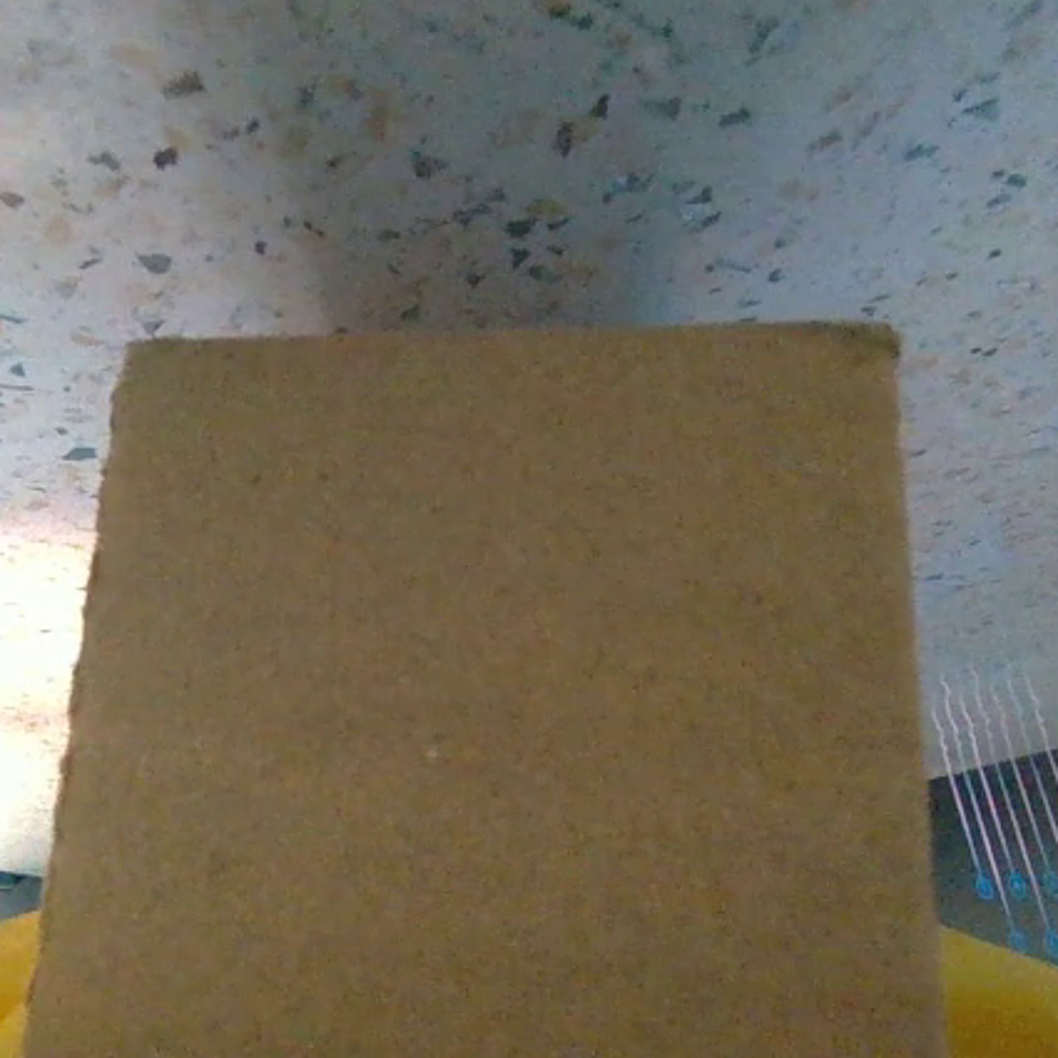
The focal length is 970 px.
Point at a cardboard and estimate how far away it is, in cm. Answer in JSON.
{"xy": [489, 820], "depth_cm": 5.4}
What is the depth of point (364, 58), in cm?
6.8
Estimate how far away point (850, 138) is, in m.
0.080
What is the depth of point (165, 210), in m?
0.079
